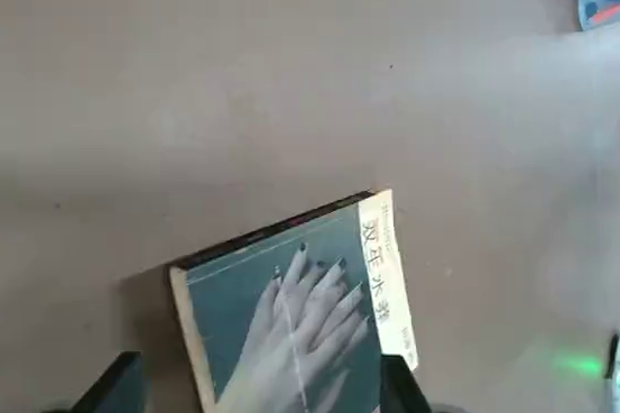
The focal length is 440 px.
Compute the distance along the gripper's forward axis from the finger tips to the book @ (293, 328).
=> Looks like 12.2 centimetres.
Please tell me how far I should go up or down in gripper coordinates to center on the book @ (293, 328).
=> It's 3.4 centimetres down.
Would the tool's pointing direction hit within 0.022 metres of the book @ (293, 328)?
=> No.
